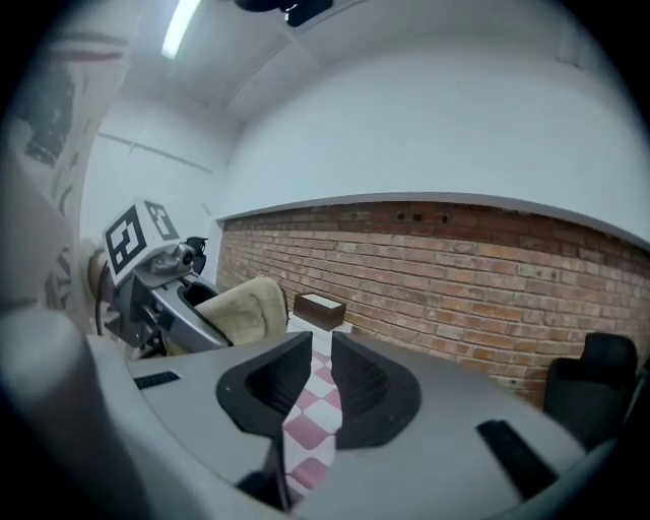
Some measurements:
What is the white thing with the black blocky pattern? It is a cube with printed square markers on its sides.
Please report the distance between the lens and the spot at [245, 306]. Tell me briefly. Roughly 0.135 m.
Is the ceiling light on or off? It's on.
Is the point at [243, 272] nearer than 3 m to the camera or not? yes
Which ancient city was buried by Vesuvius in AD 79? Pompeii.
For this image, determine the depth of the point at [277, 205]. Answer in a sentence. I'd say 1.031 m.
I need the actual distance from the point at [243, 272] to the point at [433, 182], not the on-screen one. Tell me briefly. Straight line: 1.656 m.
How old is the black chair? The photo can't tell its age.
